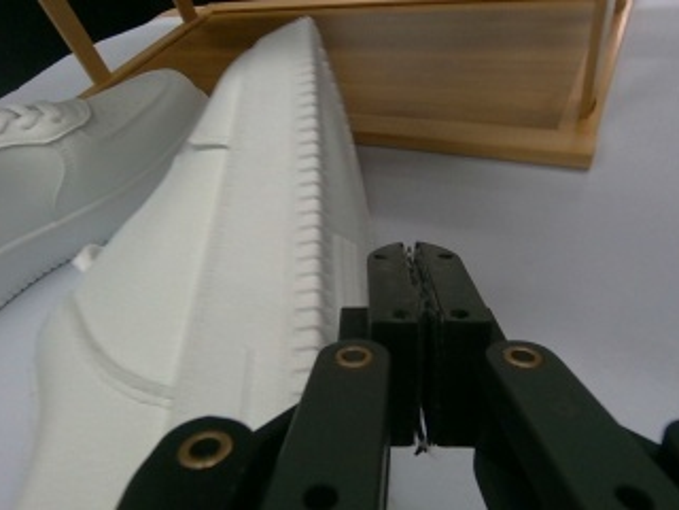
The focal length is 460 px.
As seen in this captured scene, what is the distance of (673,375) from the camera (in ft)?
0.528

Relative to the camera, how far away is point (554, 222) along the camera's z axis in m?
0.221

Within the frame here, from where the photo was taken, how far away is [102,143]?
0.914 ft

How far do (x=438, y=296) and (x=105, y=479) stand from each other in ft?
0.258

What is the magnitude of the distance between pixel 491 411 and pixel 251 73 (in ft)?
0.496

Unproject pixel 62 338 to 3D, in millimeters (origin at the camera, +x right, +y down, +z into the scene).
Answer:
(-77, 23, 133)

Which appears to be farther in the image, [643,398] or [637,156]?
[637,156]

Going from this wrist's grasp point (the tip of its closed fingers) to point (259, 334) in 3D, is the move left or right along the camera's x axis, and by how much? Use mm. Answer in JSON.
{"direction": "left", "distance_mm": 35}

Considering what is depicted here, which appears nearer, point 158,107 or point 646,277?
point 646,277

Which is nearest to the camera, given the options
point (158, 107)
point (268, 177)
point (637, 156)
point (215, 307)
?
point (215, 307)

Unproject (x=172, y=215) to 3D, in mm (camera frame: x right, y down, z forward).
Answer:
(-53, -13, 152)

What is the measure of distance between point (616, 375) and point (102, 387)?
6.68 inches

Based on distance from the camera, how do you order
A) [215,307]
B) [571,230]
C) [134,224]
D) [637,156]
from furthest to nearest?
1. [637,156]
2. [571,230]
3. [134,224]
4. [215,307]

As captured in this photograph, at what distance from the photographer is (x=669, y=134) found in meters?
0.240

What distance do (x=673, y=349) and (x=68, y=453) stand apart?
0.197 meters

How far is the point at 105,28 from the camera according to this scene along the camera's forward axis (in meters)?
1.440

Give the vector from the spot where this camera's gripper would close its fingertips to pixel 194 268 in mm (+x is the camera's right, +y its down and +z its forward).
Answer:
(-56, -3, 18)

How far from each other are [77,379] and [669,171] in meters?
0.266

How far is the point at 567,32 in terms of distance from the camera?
32.8 centimetres

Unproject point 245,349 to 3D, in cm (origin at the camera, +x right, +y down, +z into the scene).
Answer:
(-2.2, 2.2, 11.0)

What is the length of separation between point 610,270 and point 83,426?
201 millimetres

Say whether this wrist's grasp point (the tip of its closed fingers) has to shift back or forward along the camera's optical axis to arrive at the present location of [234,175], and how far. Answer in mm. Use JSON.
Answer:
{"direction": "forward", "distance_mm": 35}

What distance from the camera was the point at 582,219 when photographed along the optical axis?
8.59 inches

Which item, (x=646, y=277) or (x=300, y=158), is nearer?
(x=300, y=158)

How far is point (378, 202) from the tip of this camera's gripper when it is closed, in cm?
15.7

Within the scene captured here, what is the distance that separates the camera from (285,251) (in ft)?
0.409

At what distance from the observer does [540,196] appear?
235 mm
